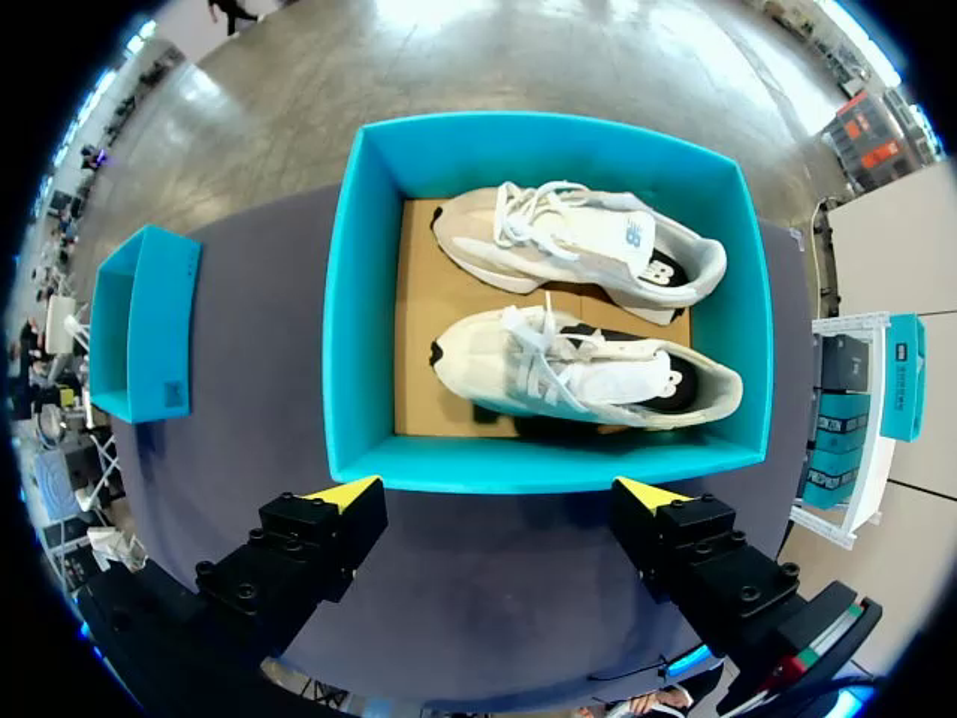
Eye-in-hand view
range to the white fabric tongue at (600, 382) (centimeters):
23.5
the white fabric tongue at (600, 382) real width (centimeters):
3.3
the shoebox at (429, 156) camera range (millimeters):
252
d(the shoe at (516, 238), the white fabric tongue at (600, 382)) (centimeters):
13.4
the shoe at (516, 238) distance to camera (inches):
9.6
